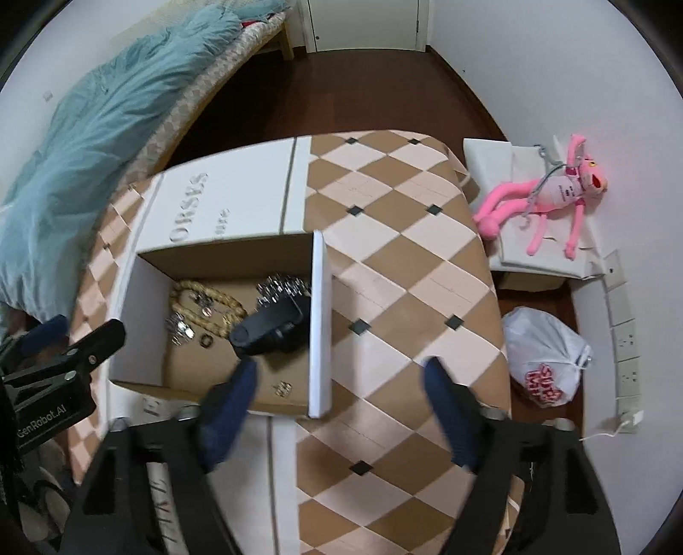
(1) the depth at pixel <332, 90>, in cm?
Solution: Around 113.0 centimeters.
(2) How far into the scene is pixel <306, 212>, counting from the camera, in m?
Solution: Close to 0.268 meters.
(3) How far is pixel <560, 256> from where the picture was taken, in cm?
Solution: That's 47.6 centimeters.
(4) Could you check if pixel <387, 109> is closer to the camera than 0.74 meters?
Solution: No.
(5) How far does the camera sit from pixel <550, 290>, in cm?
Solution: It's about 61.4 centimeters away.
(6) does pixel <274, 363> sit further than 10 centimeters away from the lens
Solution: Yes.
